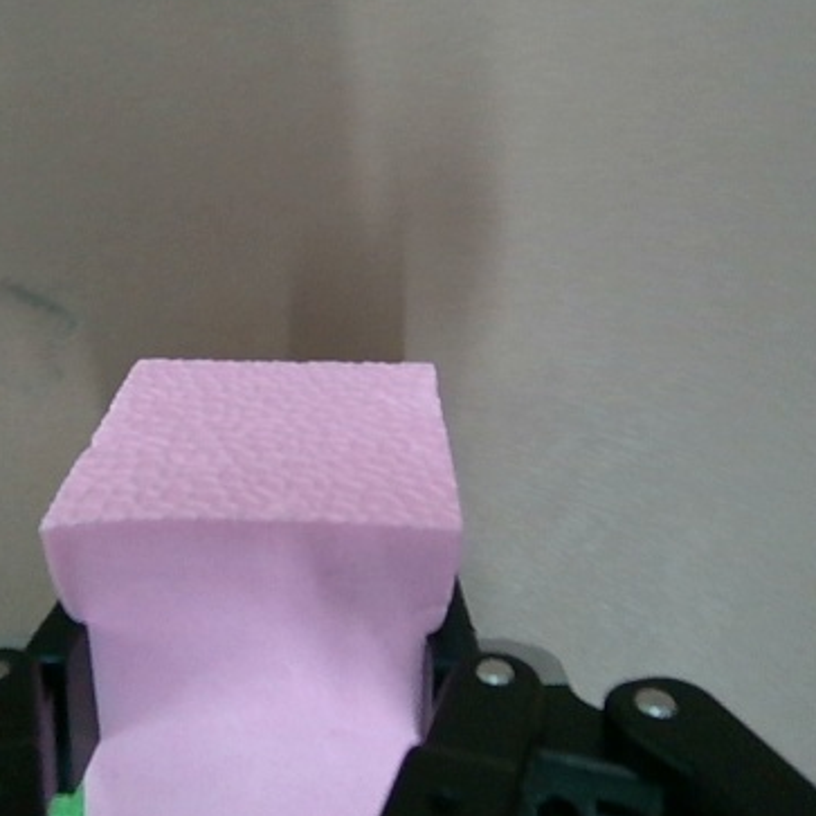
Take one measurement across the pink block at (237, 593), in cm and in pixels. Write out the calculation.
True span ≈ 5.4 cm
Opposite edges: (59, 593), (448, 593)
Apparent span = 448 - 59 = 389 px
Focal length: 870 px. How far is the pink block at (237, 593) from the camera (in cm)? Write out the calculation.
Depth = focal length · true span / apparent span = 870 · 5.4 / 389 = 12.1 cm
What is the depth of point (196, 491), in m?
0.12
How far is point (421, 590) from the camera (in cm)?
11.9
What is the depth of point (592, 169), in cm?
18.4
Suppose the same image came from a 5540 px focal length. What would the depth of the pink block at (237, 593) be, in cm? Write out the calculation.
Depth = focal length · true span / apparent span = 5540 · 5.4 / 389 = 76.9 cm
